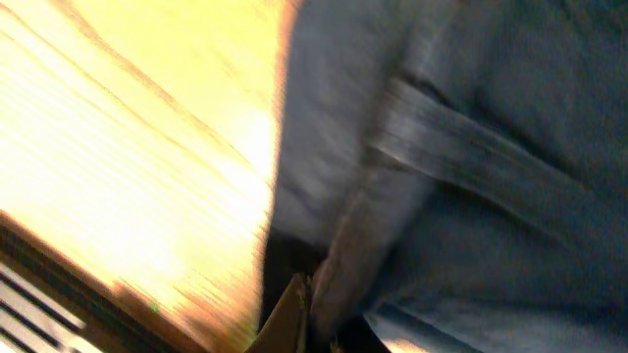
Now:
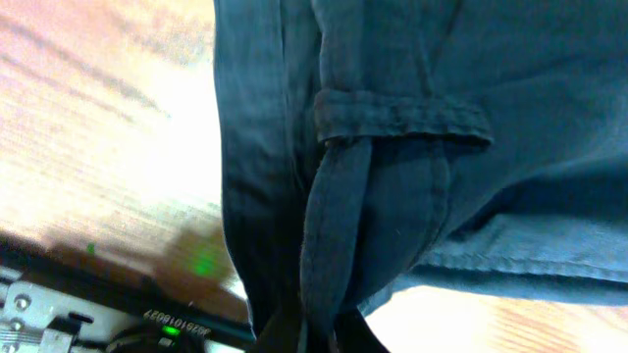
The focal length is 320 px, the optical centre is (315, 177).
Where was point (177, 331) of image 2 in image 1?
out of view
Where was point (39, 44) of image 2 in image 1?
[146, 85]
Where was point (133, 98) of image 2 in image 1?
[228, 154]
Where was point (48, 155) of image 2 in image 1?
[132, 200]
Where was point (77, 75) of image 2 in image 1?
[175, 120]
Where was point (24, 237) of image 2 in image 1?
[97, 279]
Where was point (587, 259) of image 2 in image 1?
out of view
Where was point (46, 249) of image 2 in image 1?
[114, 296]
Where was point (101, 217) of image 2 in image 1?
[170, 275]
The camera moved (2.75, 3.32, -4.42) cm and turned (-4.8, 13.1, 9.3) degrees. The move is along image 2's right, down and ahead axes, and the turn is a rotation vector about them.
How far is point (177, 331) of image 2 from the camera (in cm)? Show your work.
Same point in image 1: out of view, so can't triangulate
Depth ≈ 21.2 cm
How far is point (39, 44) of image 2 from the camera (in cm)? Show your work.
Same point in image 1: (146, 85)
Lens distortion: small
With the camera's turn undone = (146, 85) rotated by (4.8, -13.1, -9.3) degrees = (12, 77)
Shift in y = 77 - 44 = 33 px
Pixels from centre = 77 - 177 = -100 px
Depth = (focal length × move down - pixels from centre × move ahead) / shift = (320 × 3.32 - (-100) × (-4.42)) / 33 = (1062.4 - 442) / 33 = 620.4 / 33 = 18.8 cm
